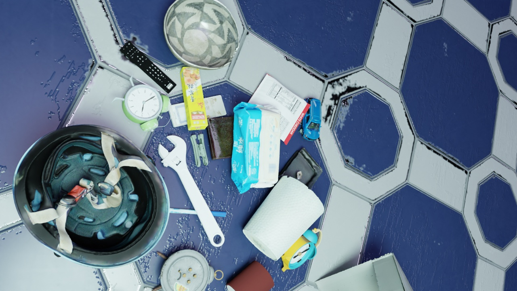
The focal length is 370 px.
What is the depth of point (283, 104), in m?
0.94
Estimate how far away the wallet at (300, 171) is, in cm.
97.1
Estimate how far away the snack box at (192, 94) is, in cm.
85.5
